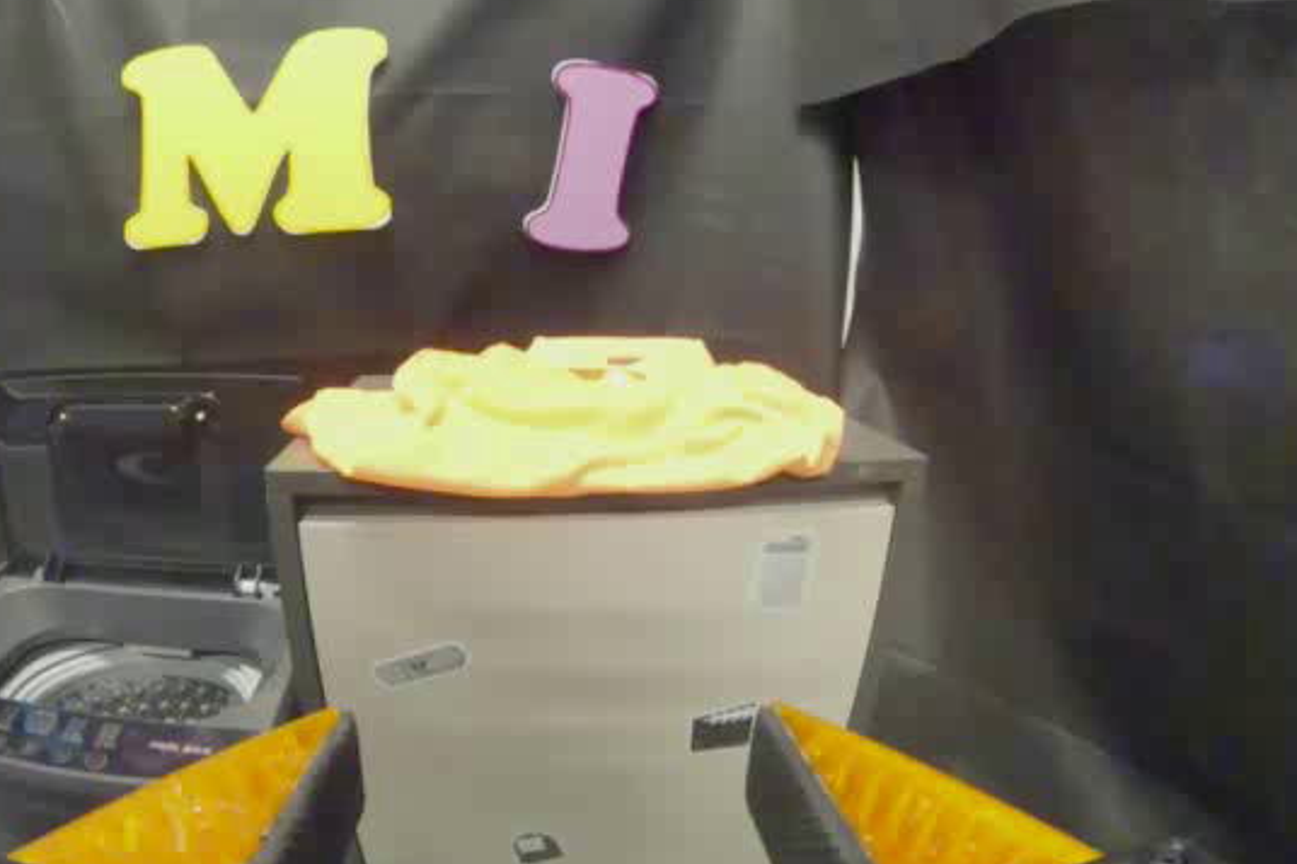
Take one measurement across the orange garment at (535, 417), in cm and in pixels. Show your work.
Physical span: about 32.9 cm
Edge pixels: (284, 427), (838, 407)
Apparent span = sqrt((838 - 284)^2 + (427 - 407)^2) = 554 px
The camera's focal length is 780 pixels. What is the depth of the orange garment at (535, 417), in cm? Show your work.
Depth = focal length * physical span / apparent span = 780 * 32.9 / 554 = 46.3 cm
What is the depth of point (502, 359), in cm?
55.2
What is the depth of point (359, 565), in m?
0.40
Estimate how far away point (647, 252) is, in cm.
101.1
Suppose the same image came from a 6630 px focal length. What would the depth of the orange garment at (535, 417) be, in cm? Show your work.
Depth = focal length * physical span / apparent span = 6630 * 32.9 / 554 = 393.7 cm
